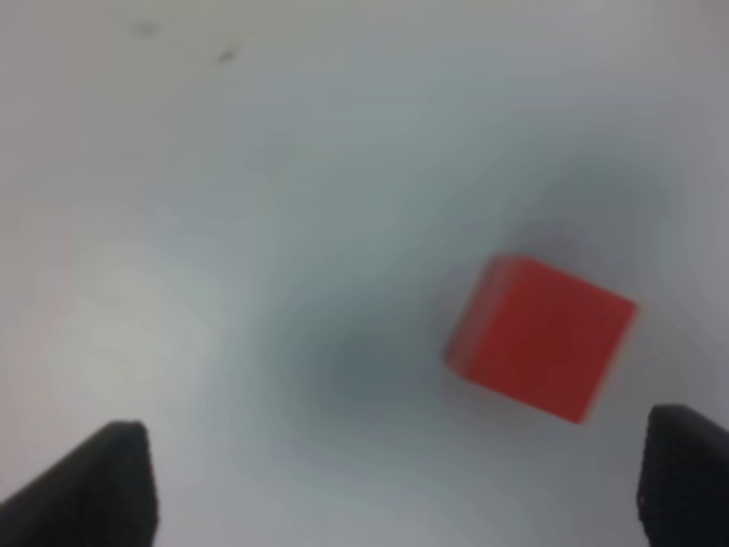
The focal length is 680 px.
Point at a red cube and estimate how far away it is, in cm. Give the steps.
Position in the image: (538, 336)
Edges: (511, 398), (566, 272)
Size in pixels = sqrt((566 - 511)**2 + (398 - 272)**2) = 137 px
Actual size ~ 4.2 cm
Distance = focal length * actual size / size in pixels = 680 * 4.2 / 137 = 20.8 cm
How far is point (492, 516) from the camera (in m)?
0.257
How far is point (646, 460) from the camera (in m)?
0.117
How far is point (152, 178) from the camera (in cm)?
24.6
